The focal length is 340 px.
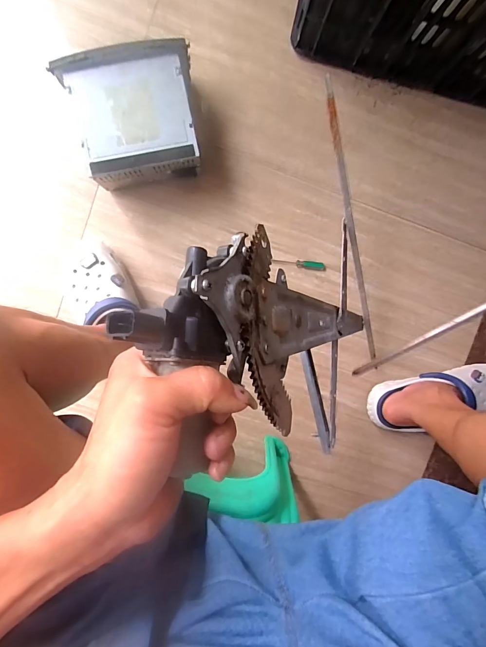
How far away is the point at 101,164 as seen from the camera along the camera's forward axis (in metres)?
0.550

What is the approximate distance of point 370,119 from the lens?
2.189ft

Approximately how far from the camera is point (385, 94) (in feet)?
2.186

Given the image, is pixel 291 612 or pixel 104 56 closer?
pixel 291 612

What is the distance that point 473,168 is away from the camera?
2.177 ft

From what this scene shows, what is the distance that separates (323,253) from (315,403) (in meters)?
0.359

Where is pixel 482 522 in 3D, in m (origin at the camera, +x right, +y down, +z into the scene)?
(0.204, 0.169, 0.292)

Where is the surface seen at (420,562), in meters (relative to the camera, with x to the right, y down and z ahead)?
(0.169, 0.227, 0.327)

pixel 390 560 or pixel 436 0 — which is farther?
pixel 436 0

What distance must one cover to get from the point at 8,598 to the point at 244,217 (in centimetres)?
60.5

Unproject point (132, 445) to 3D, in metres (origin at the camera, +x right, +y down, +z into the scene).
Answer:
(-0.053, 0.058, 0.164)

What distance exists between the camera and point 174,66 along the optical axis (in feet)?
1.744

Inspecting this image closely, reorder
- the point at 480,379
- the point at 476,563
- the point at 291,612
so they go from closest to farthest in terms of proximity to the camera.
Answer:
the point at 476,563
the point at 291,612
the point at 480,379

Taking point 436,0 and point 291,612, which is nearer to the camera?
point 291,612

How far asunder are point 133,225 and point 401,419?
60.8 centimetres

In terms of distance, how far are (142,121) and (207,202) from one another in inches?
6.60

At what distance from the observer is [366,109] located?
66.4 cm

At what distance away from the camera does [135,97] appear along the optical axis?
1.753 feet

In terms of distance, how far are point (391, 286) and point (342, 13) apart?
1.545 ft

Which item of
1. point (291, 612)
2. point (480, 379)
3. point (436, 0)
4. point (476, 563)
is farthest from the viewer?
point (480, 379)

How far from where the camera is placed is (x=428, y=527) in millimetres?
337

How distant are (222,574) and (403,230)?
0.646 m

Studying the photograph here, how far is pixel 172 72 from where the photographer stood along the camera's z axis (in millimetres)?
532
